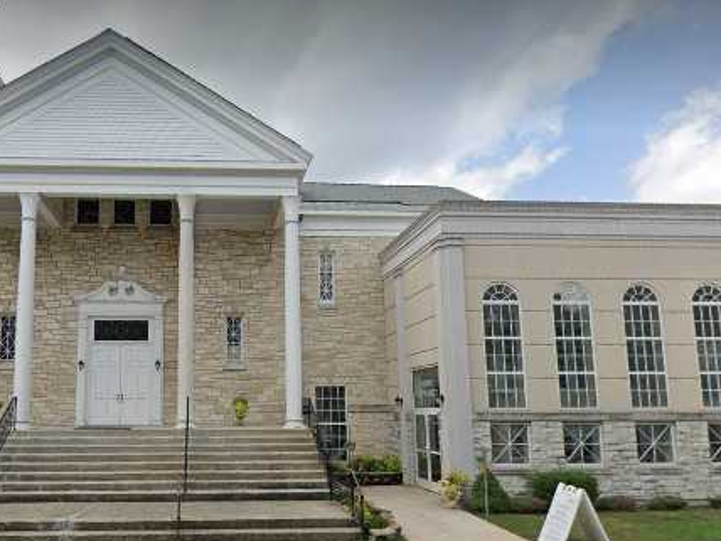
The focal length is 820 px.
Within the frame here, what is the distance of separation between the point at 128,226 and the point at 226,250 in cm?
266

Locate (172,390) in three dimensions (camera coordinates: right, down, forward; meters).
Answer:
(-4.77, 3.04, 20.58)

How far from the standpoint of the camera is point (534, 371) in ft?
57.4

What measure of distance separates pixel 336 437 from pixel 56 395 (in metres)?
7.44

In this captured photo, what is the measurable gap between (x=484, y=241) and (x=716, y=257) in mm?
5332

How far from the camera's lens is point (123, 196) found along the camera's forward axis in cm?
1821

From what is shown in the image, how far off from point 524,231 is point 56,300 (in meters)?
11.7

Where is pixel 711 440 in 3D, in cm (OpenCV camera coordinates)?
(726, 353, 1806)

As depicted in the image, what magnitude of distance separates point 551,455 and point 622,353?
2736 millimetres

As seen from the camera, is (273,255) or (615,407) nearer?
(615,407)

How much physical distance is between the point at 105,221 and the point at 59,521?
10.6m

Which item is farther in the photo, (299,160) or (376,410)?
(376,410)

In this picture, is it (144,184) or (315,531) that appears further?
(144,184)

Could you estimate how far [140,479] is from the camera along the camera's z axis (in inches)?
589

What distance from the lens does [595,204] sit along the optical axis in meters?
18.3

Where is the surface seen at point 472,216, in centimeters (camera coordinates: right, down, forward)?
(236, -116, 1778)

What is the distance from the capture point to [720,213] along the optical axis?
1896cm

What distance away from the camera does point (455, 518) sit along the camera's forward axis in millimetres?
14991

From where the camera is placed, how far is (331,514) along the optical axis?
13029 millimetres

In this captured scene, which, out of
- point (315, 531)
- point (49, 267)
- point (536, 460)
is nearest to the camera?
point (315, 531)

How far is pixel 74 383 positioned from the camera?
2022 centimetres

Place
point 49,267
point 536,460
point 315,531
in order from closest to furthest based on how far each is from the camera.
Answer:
1. point 315,531
2. point 536,460
3. point 49,267

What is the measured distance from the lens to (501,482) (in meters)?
16.8
